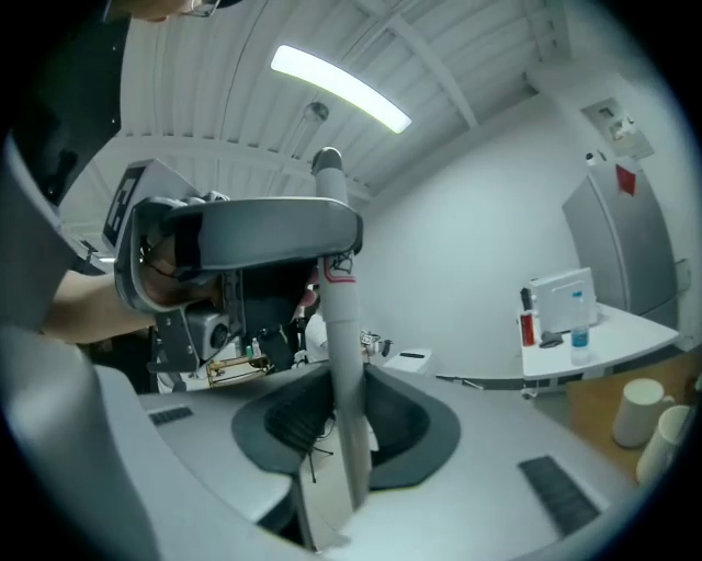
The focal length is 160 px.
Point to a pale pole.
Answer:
(338,318)

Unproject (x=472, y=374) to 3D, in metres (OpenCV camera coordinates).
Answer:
(1.245, 0.991, 1.327)

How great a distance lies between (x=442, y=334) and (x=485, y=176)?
170.4 centimetres

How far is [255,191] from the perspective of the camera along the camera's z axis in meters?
2.08

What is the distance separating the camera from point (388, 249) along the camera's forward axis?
7.320ft

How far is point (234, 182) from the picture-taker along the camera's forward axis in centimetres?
179.4

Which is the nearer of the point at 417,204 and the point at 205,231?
the point at 205,231

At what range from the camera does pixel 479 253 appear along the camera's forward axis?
133.1cm

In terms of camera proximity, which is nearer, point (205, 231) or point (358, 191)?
point (205, 231)

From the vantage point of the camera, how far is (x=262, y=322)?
133 millimetres

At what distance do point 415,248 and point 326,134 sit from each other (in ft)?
5.45

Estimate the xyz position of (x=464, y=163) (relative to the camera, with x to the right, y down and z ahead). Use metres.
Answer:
(1.216, -1.221, 1.349)

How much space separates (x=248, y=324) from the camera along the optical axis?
0.420 ft

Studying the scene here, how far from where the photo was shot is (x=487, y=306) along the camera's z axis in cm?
127.2

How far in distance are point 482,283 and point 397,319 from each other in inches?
44.04

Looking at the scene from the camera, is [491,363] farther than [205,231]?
Yes

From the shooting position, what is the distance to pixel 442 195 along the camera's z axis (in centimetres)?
159.4

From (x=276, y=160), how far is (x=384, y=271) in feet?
6.40
